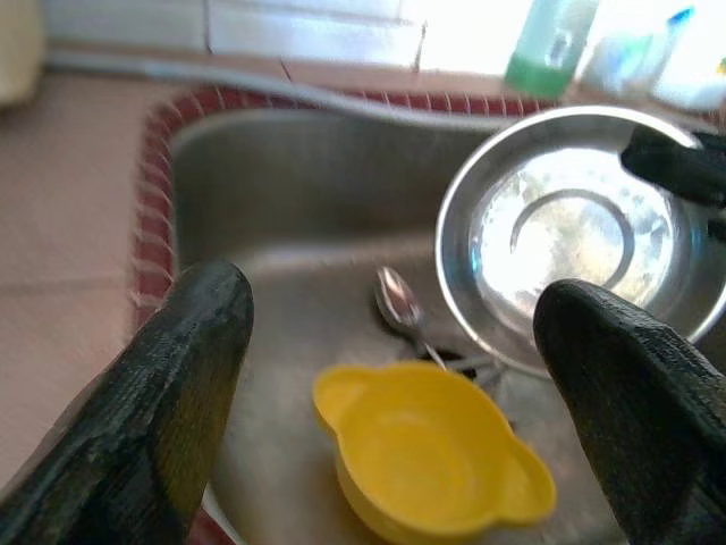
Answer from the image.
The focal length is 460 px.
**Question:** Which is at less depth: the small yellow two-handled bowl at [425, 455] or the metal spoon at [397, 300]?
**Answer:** the small yellow two-handled bowl

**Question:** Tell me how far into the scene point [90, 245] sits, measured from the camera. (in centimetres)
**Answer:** 18.9 cm

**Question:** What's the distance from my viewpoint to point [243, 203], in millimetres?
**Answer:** 358 mm

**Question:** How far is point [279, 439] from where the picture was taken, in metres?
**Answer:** 0.299 m

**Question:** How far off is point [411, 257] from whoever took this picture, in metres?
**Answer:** 0.456 m

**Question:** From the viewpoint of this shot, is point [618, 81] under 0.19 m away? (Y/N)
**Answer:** N

